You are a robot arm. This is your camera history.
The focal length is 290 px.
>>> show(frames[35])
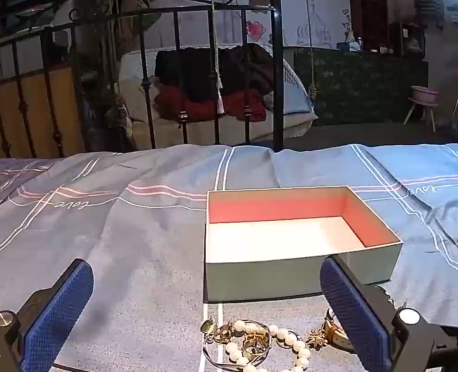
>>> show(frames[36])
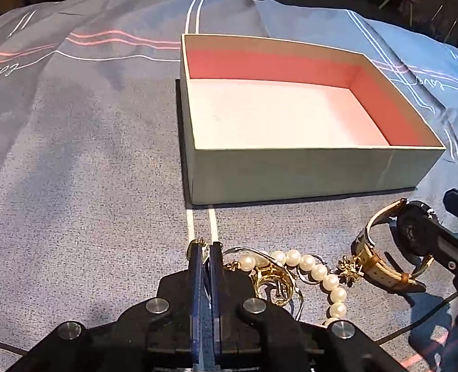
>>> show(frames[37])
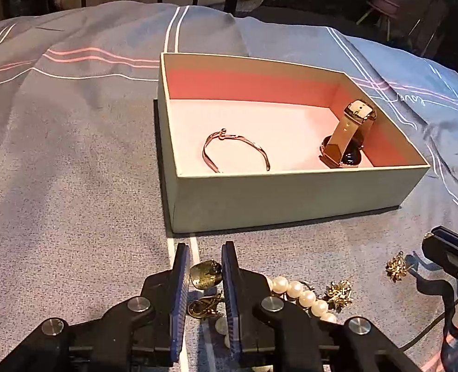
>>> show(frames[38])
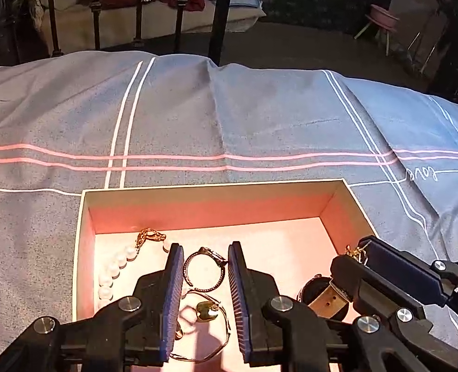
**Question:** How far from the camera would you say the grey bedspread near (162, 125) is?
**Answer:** 28.7 cm

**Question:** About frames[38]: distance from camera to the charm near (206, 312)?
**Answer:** 17.5 cm

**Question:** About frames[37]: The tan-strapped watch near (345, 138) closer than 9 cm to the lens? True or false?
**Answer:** false

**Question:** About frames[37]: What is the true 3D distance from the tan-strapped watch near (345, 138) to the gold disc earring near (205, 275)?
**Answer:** 16.1 cm

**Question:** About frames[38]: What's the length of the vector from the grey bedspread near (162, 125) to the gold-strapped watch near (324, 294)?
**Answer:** 22.2 cm

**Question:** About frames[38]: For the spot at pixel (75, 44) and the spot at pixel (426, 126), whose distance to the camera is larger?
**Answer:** the spot at pixel (75, 44)

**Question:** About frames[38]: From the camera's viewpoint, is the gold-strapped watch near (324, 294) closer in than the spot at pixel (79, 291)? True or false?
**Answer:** false

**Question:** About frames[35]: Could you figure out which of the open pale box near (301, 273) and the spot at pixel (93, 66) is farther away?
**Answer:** the spot at pixel (93, 66)

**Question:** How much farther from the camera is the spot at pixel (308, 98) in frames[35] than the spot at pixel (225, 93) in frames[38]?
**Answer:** 128.8 cm

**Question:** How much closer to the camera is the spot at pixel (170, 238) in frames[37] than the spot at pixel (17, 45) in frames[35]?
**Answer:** 52.4 cm

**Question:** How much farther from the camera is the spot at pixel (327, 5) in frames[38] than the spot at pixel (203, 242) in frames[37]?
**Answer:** 200.4 cm

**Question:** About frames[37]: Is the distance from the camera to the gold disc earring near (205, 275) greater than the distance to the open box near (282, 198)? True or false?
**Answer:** false

